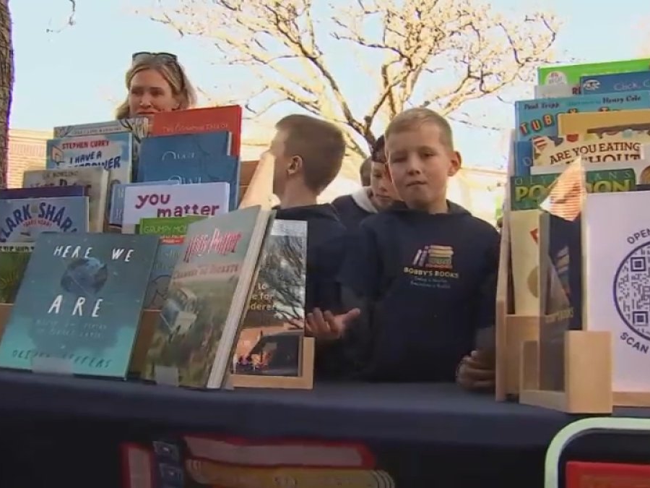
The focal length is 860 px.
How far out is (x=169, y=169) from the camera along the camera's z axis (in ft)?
5.70

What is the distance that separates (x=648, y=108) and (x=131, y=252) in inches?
35.5

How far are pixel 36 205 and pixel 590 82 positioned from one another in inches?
43.7

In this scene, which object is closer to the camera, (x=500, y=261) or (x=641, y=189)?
(x=641, y=189)

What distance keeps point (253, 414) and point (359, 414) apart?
14 centimetres

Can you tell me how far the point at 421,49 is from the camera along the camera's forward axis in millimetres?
10103

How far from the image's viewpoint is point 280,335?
143cm

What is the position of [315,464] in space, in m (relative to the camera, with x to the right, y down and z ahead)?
(-0.01, 0.31, 1.23)

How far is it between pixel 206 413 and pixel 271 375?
0.26 meters

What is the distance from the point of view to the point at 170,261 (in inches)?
61.5

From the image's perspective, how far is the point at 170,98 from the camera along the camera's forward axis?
94.3 inches

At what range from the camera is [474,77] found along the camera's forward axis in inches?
414

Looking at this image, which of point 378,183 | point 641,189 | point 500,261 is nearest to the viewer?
point 641,189

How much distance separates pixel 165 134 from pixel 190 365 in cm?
68

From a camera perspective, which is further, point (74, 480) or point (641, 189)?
point (74, 480)

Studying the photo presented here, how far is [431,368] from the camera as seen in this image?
184cm

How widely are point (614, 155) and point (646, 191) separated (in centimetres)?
26

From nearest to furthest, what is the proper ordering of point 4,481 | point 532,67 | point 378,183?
point 4,481
point 378,183
point 532,67

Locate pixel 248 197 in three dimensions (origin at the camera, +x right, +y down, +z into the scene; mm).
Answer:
(-144, -87, 1633)

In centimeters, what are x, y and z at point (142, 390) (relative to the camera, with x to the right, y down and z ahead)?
(-25, 20, 119)

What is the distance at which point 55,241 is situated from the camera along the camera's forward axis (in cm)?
159

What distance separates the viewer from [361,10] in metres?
10.2

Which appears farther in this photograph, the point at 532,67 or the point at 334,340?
the point at 532,67
